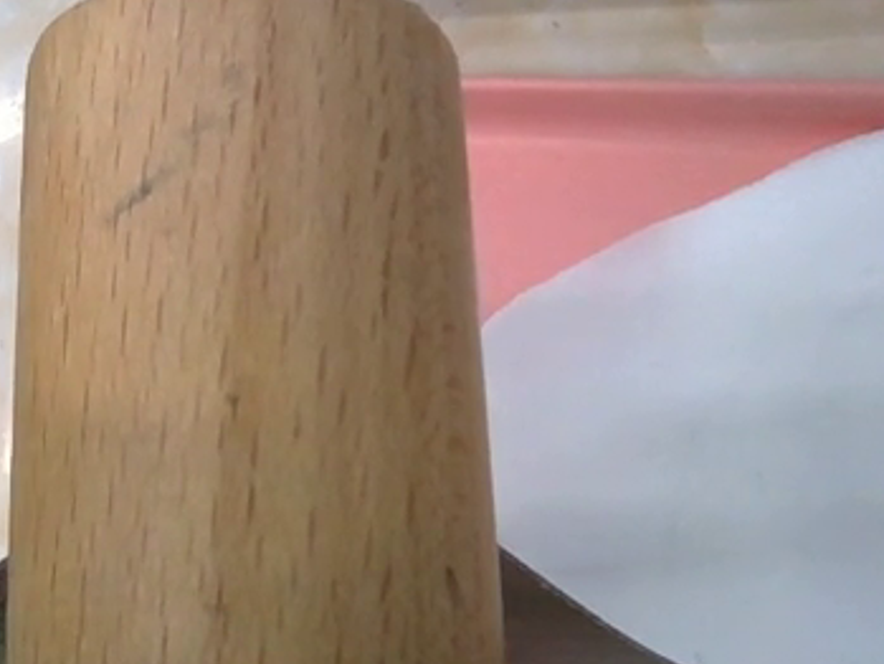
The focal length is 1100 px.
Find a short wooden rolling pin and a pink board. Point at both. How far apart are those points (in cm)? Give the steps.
Short wooden rolling pin: pixel (254, 637), depth ≈ 6.2 cm
Pink board: pixel (599, 155), depth ≈ 21.2 cm
Difference in the image plane ≈ 7.7 cm
Depth difference = 21.2 - 6.2 = 15.0 cm
Straight-line distance = √(difference in the image plane² + depth difference²) = √(7.7² + 15.0²) = 16.9 cm
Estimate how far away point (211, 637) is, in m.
0.06
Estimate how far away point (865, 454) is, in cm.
18.4
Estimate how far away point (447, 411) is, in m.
0.07
